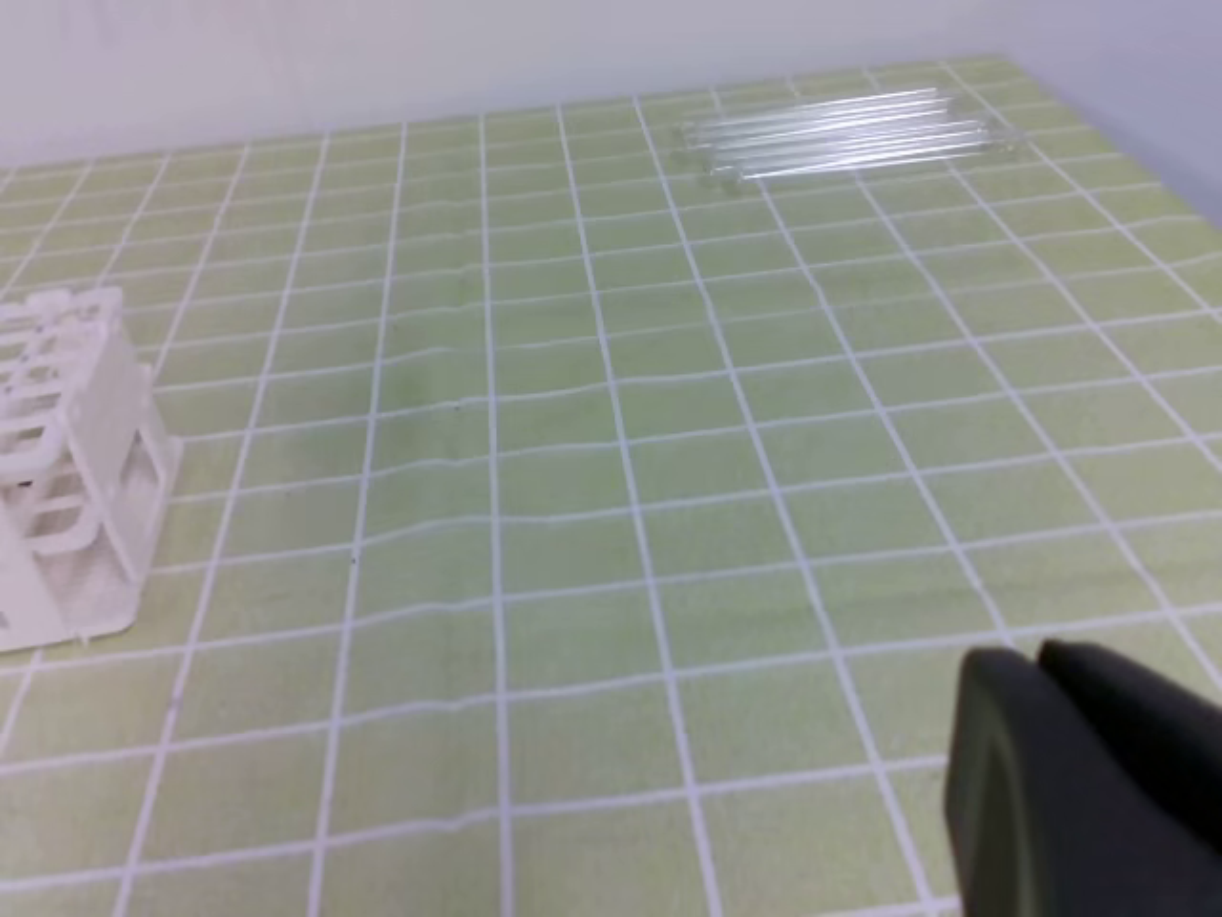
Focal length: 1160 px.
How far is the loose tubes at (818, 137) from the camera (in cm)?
63.5
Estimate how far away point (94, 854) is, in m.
0.30
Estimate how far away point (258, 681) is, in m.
0.34
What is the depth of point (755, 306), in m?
0.49
